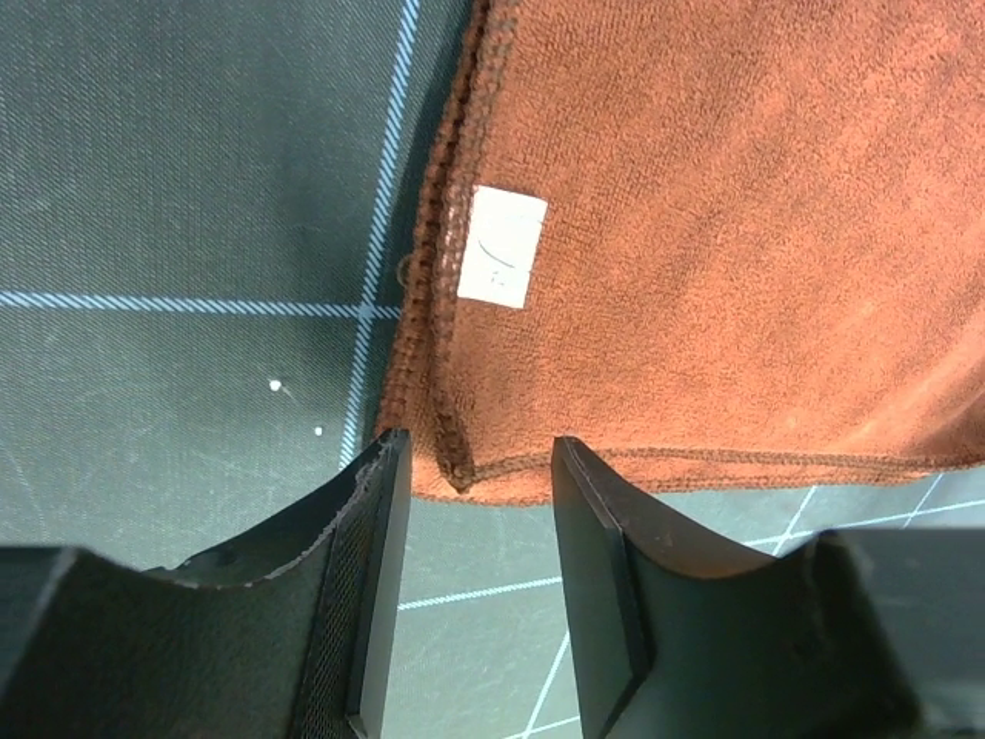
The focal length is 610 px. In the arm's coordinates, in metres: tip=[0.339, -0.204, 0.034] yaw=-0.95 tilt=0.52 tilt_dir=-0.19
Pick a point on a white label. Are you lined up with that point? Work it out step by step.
White label: pixel (508, 219)
Going straight down, the gripper lands at: (464, 423)
Offset right in the picture ≈ 0.014 m
Offset up in the picture ≈ 0.052 m
Picture right, in the arm's axes = (cos(yaw), sin(yaw)) = (cos(-0.95), sin(-0.95)) = (0.582, -0.813)
Picture up, in the arm's axes = (-sin(yaw), cos(yaw)) = (0.813, 0.582)
Move = offset right × picture right + offset up × picture up = 0.014 × (0.582, -0.813) + 0.052 × (0.813, 0.582) = (0.050, 0.019) m
Goal = tip + move = (0.339, -0.204) + (0.050, 0.019) = (0.389, -0.185) m
Distance to move = √(0.050² + 0.019²) = 0.053 m
Lined up (within 0.02 m)? 0.053 ≥ 0.02, so no
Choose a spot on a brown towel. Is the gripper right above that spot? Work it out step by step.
Brown towel: pixel (754, 308)
Going straight down, the gripper lands at: (464, 423)
Offset right in the picture ≈ 0.099 m
Offset up in the picture ≈ 0.014 m
Picture right, in the arm's axes = (cos(yaw), sin(yaw)) = (cos(-0.95), sin(-0.95)) = (0.582, -0.813)
Picture up, in the arm's axes = (-sin(yaw), cos(yaw)) = (0.813, 0.582)
Move = offset right × picture right + offset up × picture up = 0.099 × (0.582, -0.813) + 0.014 × (0.813, 0.582) = (0.069, -0.072) m
Goal = tip + move = (0.339, -0.204) + (0.069, -0.072) = (0.408, -0.276) m
Distance to move = √(0.069² + (-0.072)²) = 0.100 m
Lined up (within 0.02 m)? 0.100 ≥ 0.02, so no
